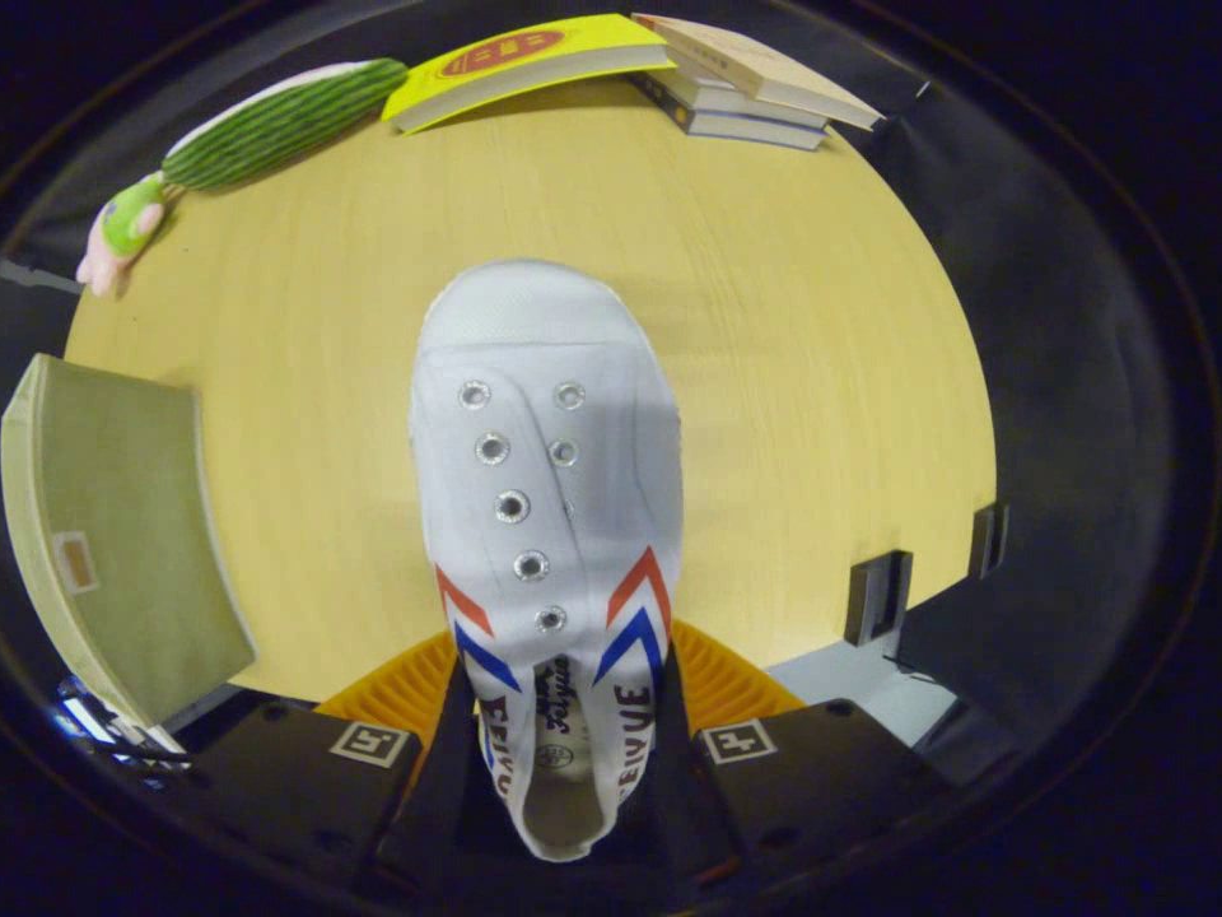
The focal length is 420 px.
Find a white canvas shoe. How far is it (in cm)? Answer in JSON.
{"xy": [541, 399], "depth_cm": 9.4}
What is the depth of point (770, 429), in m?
0.244
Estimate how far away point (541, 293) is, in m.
0.096
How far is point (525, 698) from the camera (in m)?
0.099
